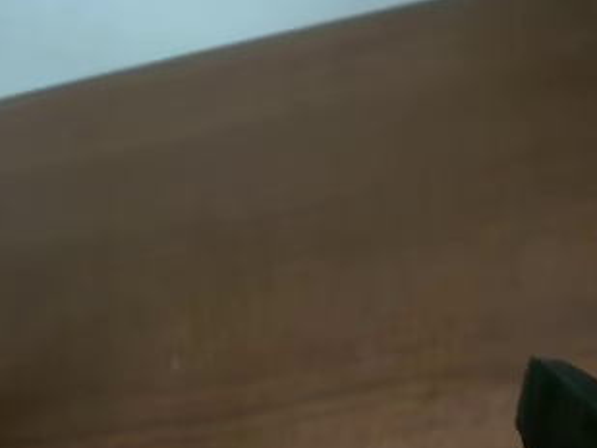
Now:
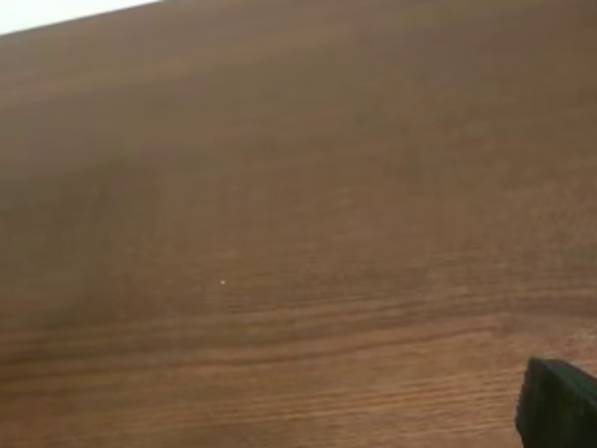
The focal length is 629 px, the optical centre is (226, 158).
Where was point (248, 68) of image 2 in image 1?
[197, 142]
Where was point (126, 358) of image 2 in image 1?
[85, 441]
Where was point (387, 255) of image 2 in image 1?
[325, 328]
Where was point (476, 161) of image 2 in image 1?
[405, 232]
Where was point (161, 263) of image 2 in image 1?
[117, 343]
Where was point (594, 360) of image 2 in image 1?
[506, 423]
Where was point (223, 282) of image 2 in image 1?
[175, 361]
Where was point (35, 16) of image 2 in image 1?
out of view
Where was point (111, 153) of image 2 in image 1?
[68, 232]
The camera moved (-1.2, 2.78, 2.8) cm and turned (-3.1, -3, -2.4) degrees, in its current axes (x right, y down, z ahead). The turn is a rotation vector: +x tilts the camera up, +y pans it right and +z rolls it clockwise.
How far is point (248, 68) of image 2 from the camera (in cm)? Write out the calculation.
In image 1: (197, 142)
Lens distortion: small
With the camera's turn undone = (197, 142) rotated by (3.1, 3, 2.4) degrees = (231, 107)
Parallax in y = 107 - 68 = 39 px
Pixels from centre = 107 - 158 = -51 px
Depth = (focal length * move down - pixels from centre * move ahead) / parallax = (629 * 2.78 - (-51) * 2.8) / 39 = (1748.62 - (-142.8)) / 39 = 1891.42 / 39 = 48.5 cm
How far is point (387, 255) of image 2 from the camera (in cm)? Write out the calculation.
In image 1: (325, 328)
Lens distortion: small
With the camera's turn undone = (325, 328) rotated by (3.1, 3, 2.4) degrees = (351, 298)
Parallax in y = 298 - 255 = 43 px
Pixels from centre = 298 - 158 = 140 px
Depth = (focal length * move down - pixels from centre * move ahead) / parallax = (629 * 2.78 - 140 * 2.8) / 43 = (1748.62 - 392) / 43 = 1356.62 / 43 = 31.5 cm
